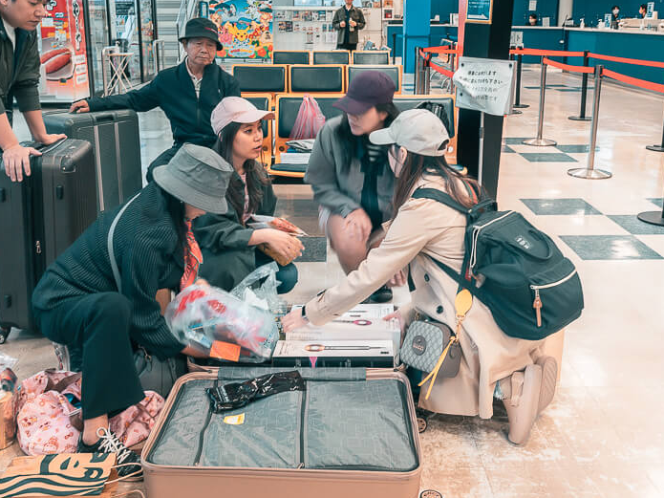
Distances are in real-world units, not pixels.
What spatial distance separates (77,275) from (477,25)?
2.94 metres

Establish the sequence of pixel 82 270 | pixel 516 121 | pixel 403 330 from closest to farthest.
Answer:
pixel 82 270, pixel 403 330, pixel 516 121

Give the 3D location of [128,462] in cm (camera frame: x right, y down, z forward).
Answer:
(-66, 69, 242)

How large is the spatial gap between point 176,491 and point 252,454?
242 millimetres

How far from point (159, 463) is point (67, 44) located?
11037 mm

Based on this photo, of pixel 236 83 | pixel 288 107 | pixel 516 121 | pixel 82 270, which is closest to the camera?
pixel 82 270

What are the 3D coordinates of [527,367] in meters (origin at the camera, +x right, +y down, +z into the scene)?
(0.66, 0.40, 2.61)

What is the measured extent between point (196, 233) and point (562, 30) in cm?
2135

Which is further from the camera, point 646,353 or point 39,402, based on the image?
point 646,353

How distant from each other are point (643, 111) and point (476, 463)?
10.3 m

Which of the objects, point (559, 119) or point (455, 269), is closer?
point (455, 269)

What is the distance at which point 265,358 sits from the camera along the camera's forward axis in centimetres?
273

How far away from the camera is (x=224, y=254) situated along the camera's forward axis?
3.11 meters

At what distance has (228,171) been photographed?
2286 millimetres

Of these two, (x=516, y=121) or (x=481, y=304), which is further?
(x=516, y=121)

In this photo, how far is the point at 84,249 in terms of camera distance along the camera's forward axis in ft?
7.87

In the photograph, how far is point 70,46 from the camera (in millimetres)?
11861

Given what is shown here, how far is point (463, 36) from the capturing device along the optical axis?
4520mm

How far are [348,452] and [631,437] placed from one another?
1.12 metres

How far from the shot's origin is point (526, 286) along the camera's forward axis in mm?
2372

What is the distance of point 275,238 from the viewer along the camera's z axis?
10.1 ft

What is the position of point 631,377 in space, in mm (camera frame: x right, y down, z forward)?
(1209, 517, 3162)

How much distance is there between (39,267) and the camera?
10.6ft
